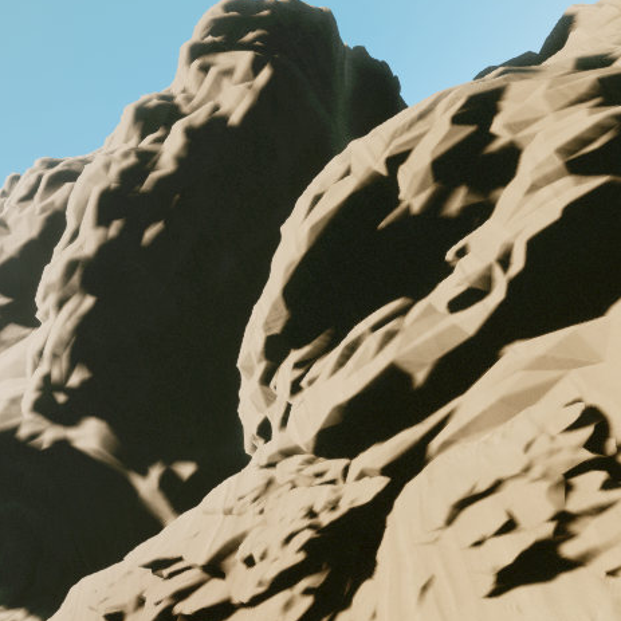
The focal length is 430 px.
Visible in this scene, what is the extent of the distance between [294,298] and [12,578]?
89.7 ft

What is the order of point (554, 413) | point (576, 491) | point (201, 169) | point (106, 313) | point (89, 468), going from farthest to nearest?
point (201, 169), point (106, 313), point (89, 468), point (554, 413), point (576, 491)

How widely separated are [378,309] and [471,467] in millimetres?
6487

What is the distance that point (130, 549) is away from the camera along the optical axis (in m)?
23.9

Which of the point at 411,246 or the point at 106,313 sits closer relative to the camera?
the point at 411,246

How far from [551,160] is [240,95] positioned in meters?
26.2

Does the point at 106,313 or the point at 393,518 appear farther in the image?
the point at 106,313

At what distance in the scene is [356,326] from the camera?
49.4 feet

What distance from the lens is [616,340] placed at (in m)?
10.5

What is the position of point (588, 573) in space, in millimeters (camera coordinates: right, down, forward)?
(5202, 4915, 7381)

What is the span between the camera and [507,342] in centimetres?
1232

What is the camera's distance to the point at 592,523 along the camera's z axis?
7.91 metres

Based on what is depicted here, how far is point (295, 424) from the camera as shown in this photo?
15.1 metres

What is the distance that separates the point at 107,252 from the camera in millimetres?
31981

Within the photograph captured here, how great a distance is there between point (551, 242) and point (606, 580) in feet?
27.7

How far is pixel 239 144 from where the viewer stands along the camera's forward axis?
32176mm

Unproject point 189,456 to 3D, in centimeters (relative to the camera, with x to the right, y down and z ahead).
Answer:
(-729, 894, 2581)

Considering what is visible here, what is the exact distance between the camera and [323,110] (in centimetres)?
3711

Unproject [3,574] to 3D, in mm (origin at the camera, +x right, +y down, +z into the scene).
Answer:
(-19817, 17148, 27396)

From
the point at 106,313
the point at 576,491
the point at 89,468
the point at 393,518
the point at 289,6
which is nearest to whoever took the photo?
the point at 576,491

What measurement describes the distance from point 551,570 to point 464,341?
21.3ft

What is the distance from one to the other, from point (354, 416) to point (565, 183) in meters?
9.15

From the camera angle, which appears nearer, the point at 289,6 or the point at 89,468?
the point at 89,468
